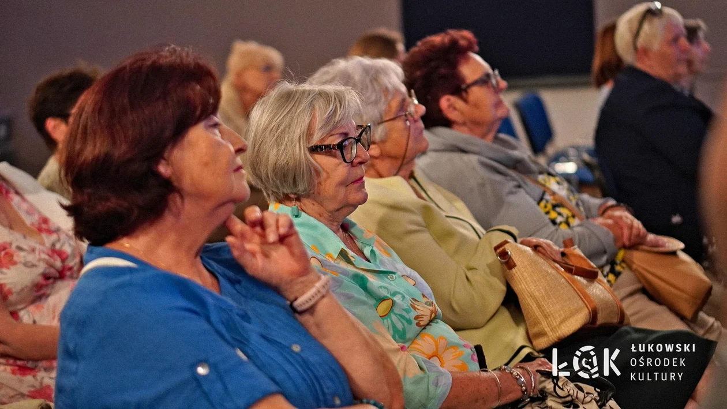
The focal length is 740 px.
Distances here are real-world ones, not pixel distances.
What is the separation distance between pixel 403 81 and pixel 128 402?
2048 millimetres

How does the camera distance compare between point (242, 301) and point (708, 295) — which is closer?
point (242, 301)

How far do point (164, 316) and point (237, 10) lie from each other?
547cm

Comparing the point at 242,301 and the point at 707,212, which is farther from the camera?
the point at 242,301

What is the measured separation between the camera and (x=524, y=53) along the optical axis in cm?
729

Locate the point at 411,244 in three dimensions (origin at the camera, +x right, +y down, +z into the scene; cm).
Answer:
(14, 12, 220)

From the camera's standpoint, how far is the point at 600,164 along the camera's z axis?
3.86 meters

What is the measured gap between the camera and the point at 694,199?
3.61 metres

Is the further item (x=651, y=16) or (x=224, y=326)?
(x=651, y=16)

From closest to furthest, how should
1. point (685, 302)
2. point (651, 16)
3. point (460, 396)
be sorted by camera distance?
point (460, 396)
point (685, 302)
point (651, 16)

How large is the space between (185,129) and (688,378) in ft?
5.36

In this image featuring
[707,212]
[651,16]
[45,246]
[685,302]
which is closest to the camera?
[707,212]

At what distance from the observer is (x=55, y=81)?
9.73ft

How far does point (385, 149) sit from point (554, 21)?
5268 mm

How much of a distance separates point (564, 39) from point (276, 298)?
6404 mm

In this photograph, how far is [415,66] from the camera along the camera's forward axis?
3096mm

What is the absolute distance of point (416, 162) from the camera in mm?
2973

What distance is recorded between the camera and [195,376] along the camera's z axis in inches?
47.4

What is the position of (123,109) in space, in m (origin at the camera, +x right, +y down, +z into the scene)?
(-0.43, -0.17, 1.31)

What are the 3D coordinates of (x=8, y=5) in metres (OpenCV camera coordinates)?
(-2.52, -1.42, 5.24)

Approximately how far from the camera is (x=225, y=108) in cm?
537

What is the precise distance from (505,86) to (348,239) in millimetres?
1530

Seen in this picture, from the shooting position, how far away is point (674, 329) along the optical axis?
2.47 meters
